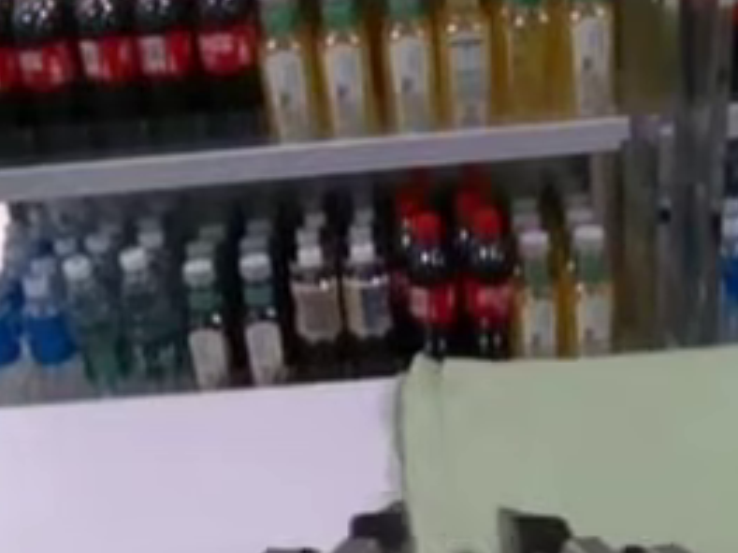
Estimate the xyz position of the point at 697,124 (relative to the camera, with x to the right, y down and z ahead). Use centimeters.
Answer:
(35.8, -16.5, 100.0)

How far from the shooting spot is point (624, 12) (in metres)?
1.068

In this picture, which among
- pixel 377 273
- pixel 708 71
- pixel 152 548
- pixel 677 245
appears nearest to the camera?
pixel 152 548

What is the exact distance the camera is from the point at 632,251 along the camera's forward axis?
1.156 meters

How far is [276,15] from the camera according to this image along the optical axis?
1.078 metres

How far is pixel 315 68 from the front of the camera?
1.111 m

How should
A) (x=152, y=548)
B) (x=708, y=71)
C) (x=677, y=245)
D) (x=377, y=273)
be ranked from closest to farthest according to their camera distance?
(x=152, y=548), (x=708, y=71), (x=677, y=245), (x=377, y=273)

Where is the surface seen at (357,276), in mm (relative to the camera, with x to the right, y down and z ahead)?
(-13, 0, 1178)

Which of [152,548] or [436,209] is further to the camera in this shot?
[436,209]

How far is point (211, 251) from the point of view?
48.81 inches

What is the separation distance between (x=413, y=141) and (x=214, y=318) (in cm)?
34.9

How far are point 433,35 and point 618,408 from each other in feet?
2.521

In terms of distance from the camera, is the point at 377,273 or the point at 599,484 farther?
the point at 377,273

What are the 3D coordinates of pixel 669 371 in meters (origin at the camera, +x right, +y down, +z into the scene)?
(0.142, 0.045, 0.430)

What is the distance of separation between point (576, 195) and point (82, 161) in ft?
2.120

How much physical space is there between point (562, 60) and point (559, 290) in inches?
11.69

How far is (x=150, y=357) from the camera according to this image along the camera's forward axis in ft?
4.050

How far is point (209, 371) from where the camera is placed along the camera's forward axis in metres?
1.231

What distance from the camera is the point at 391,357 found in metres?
1.225

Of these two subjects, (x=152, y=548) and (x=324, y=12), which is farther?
(x=324, y=12)

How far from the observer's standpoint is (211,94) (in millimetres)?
1120

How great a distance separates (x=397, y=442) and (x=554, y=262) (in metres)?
0.844

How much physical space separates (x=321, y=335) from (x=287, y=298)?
6.7 centimetres
